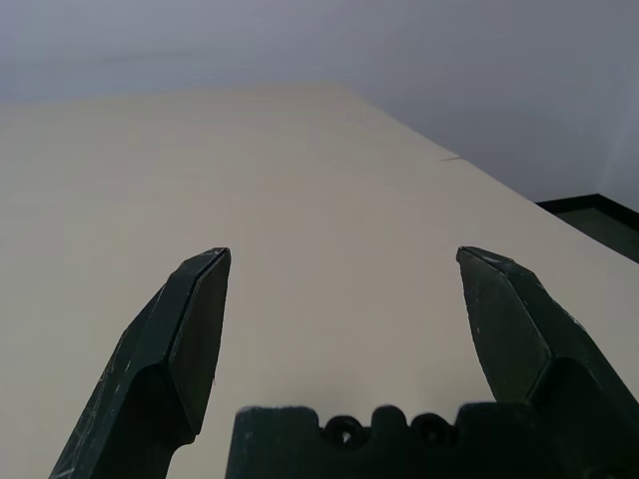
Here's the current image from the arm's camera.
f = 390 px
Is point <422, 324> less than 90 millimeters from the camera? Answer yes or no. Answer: No.
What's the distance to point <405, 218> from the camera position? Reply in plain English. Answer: Estimated at 330 millimeters.
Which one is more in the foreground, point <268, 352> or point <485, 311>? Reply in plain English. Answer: Point <485, 311> is the nearer one.
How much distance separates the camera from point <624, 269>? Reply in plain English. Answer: It's about 258 millimeters away.
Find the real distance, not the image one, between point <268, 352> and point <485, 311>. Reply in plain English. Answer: I'd say 132 millimeters.
